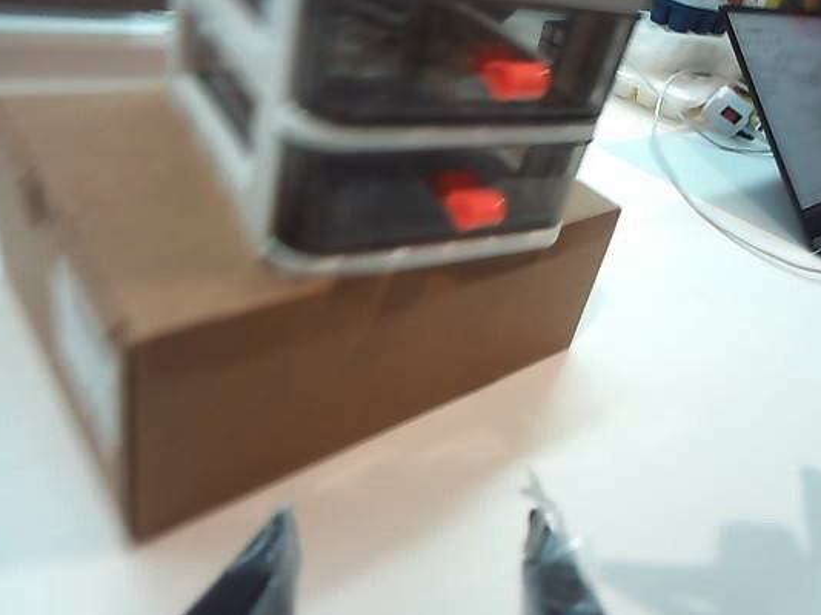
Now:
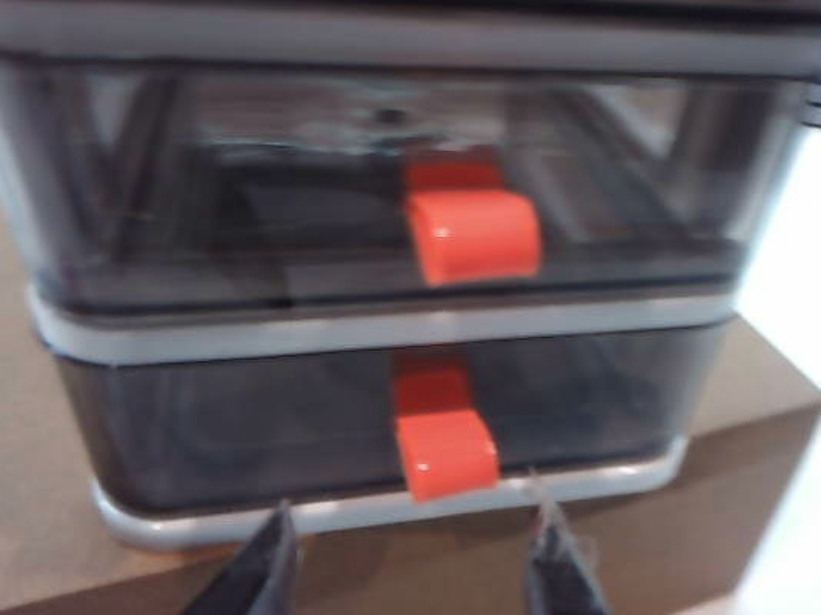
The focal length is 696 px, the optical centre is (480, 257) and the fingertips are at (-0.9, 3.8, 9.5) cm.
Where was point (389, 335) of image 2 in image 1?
[455, 141]
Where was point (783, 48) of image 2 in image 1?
[623, 0]
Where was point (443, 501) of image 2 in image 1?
[459, 248]
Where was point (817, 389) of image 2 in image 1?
[615, 204]
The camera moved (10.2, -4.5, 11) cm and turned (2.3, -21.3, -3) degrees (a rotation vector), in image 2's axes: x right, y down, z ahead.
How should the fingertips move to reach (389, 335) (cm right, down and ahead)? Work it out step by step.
Match in image 1: (455, 141)
Lens distortion: small
Without the rotation = (455, 141) rotated by (-2.3, 21.3, 3) degrees = (728, 170)
Shift in x = 728 - 389 = 339 px
Pixels from centre = 728 - 480 = 248 px
Depth = (focal length × move right - pixels from centre × move ahead) / shift = (696 × 10.2 - 248 × 11) / 339 = (7099.2 - 2728) / 339 = 4371.2 / 339 = 12.9 cm
Right of the camera = (x - centre x) × depth / focal length = (389 - 480) × 12.9 / 696 = -1.7 cm
Down from the camera = (y - centre y) × depth / focal length = (335 - 257) × 12.9 / 696 = 1.4 cm
Offset = (right, down, depth) - fingertips = (-1.7, 1.4, 12.9) - (-0.9, 3.8, 9.5) = (-0.8, -2.4, 3.4) cm
Would the fingertips close on that exact spot? no
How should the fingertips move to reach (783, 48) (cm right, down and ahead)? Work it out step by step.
Match in image 1: (623, 0)
Lens distortion: small
Without the rotation = (623, 0) rotated by (-2.3, 21.3, 3) degrees = (941, 8)
Shift in x = 941 - 783 = 158 px
Pixels from centre = 941 - 480 = 461 px
Depth = (focal length × move right - pixels from centre × move ahead) / shift = (696 × 10.2 - 461 × 11) / 158 = (7099.2 - 5071) / 158 = 2028.2 / 158 = 12.8 cm
Right of the camera = (x - centre x) × depth / focal length = (783 - 480) × 12.8 / 696 = 5.6 cm
Down from the camera = (y - centre y) × depth / focal length = (48 - 257) × 12.8 / 696 = -3.8 cm
Offset = (right, down, depth) - fingertips = (5.6, -3.8, 12.8) - (-0.9, 3.8, 9.5) = (6.5, -7.6, 3.3) cm
Would the fingertips close on that exact spot? no
